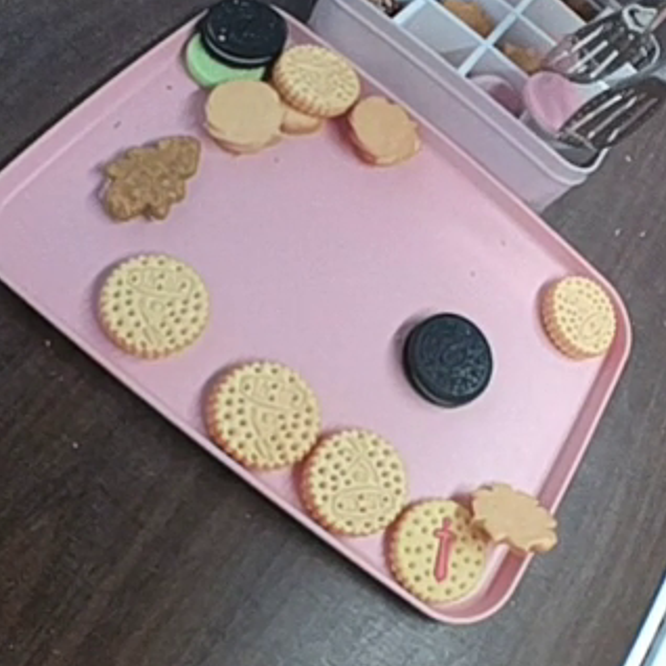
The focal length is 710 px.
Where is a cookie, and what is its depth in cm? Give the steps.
Pixel: (267, 413)
Edge pixels: (222, 374), (302, 454)
Size in the image = √((302 − 222)² + (454 − 374)²) = 113 px
True size ≈ 4.8 cm
Distance = focal length × true size ÷ size in the image = 710 × 4.8 ÷ 113 = 30.2 cm
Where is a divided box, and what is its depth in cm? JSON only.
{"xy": [432, 78], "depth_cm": 34.8}
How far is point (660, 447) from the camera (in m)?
0.396
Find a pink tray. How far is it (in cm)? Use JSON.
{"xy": [302, 262], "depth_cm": 33.5}
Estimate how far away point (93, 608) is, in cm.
26.3
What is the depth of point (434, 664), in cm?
31.0
